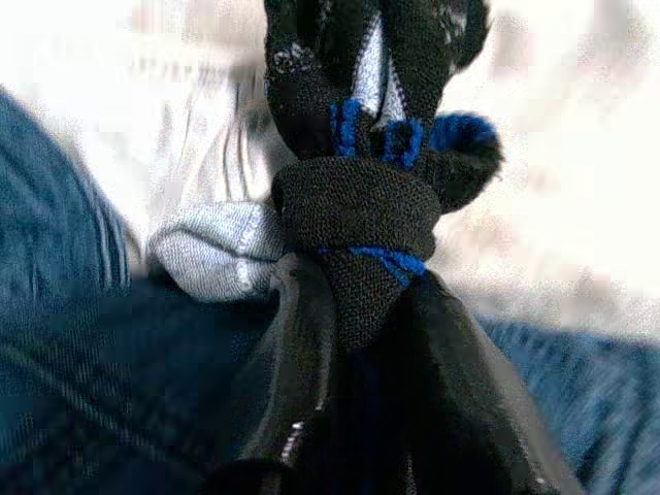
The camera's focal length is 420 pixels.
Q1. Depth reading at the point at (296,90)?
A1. 0.094 m

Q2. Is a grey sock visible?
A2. Yes

